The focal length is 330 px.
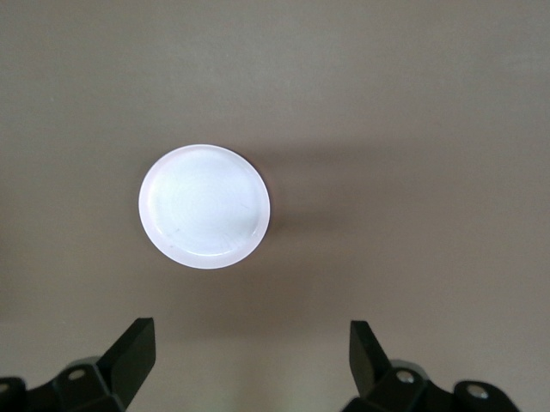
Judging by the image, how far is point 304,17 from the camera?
424 millimetres

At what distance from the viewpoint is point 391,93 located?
1.495 ft

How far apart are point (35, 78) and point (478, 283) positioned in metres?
0.723

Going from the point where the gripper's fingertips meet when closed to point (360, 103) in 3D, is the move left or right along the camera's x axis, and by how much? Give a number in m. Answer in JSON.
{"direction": "right", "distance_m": 0.126}

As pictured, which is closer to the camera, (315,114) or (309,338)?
(315,114)

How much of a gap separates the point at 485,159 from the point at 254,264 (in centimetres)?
38.0

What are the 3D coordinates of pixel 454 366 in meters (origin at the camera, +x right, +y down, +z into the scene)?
(0.318, 0.285, 0.591)

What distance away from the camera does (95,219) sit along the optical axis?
0.490 metres

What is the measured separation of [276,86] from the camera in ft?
1.466

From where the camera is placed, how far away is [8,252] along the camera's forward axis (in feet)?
1.636

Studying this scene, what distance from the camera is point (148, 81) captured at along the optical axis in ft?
1.439

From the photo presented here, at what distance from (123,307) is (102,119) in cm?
29.4

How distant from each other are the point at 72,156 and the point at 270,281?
34.1 centimetres

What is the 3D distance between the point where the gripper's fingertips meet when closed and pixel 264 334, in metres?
0.423

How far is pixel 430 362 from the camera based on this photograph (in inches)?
23.13

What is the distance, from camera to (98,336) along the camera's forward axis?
54.7 centimetres

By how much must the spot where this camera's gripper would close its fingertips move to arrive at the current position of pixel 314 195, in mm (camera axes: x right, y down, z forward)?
(67, -78, 329)

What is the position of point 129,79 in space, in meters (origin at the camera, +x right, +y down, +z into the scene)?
(-0.196, -0.170, 0.437)

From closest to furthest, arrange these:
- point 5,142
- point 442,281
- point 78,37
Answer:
point 78,37 → point 5,142 → point 442,281

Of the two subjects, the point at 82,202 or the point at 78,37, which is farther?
the point at 82,202

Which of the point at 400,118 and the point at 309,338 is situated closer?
the point at 400,118

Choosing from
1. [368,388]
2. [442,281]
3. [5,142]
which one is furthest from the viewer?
[442,281]

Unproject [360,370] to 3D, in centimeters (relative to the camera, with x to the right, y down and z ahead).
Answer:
(3.3, 6.4, 13.0)

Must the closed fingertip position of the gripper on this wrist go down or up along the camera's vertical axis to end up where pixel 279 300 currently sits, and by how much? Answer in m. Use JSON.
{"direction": "down", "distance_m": 0.092}

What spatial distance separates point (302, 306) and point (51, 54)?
1.660 feet

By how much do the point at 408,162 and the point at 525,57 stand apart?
0.205 metres

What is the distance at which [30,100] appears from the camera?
439mm
